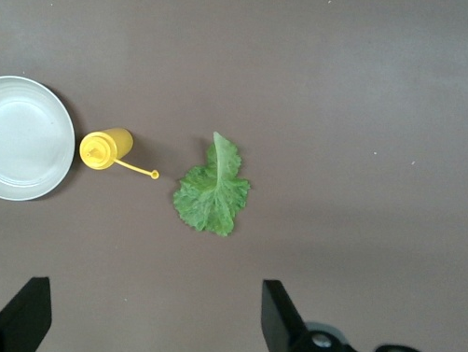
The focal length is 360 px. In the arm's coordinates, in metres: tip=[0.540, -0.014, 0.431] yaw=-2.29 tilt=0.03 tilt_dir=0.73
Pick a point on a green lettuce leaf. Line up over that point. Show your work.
Green lettuce leaf: pixel (211, 188)
Spot straight below the gripper: (182, 163)
Offset right in the picture ≈ 0.046 m
Offset up in the picture ≈ -0.038 m
Picture right, in the arm's axes = (cos(yaw), sin(yaw)) = (cos(-2.29), sin(-2.29)) = (-0.659, -0.752)
Picture up, in the arm's axes = (-sin(yaw), cos(yaw)) = (0.752, -0.659)
Move = offset right * picture right + offset up * picture up = 0.046 * (-0.659, -0.752) + (-0.038) * (0.752, -0.659) = (-0.059, -0.010) m
New position = tip + move = (0.540, -0.014) + (-0.059, -0.010) = (0.481, -0.024) m
Length of the move = sqrt((-0.059)^2 + (-0.010)^2) = 0.060 m
Lined up already (within 0.02 m)? 0.060 >= 0.02, so no
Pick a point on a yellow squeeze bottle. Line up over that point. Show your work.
Yellow squeeze bottle: pixel (104, 148)
Spot straight below the gripper: (182, 163)
Offset right in the picture ≈ -0.090 m
Offset up in the picture ≈ 0.039 m
Picture right, in the arm's axes = (cos(yaw), sin(yaw)) = (cos(-2.29), sin(-2.29)) = (-0.659, -0.752)
Picture up, in the arm's axes = (-sin(yaw), cos(yaw)) = (0.752, -0.659)
Move = offset right * picture right + offset up * picture up = -0.090 * (-0.659, -0.752) + 0.039 * (0.752, -0.659) = (0.089, 0.042) m
New position = tip + move = (0.540, -0.014) + (0.089, 0.042) = (0.629, 0.028) m
Length of the move = sqrt(0.089^2 + 0.042^2) = 0.098 m
Lined up already (within 0.02 m)? 0.098 >= 0.02, so no
